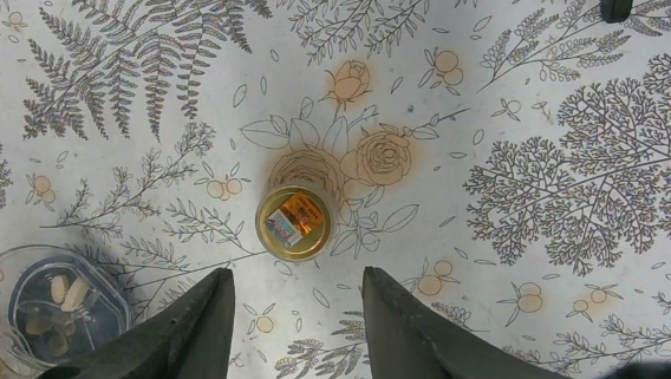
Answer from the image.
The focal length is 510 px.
Question: Range to the spot at pixel (509, 57)?
A. 238 mm B. 500 mm
Answer: A

Question: Is the spot at pixel (340, 273) nearer than 600 mm to the camera or not?
A. Yes B. No
Answer: A

Question: Could you estimate how far the spot at pixel (329, 338) is from the camera?
A. 137 mm B. 71 mm C. 267 mm
Answer: C

Question: Please report the distance between the lens and the spot at pixel (330, 219).
A. 246 mm B. 347 mm C. 489 mm
Answer: A

Question: Need depth of the spot at pixel (669, 126) from the camera.
A. 232 mm B. 127 mm
Answer: A

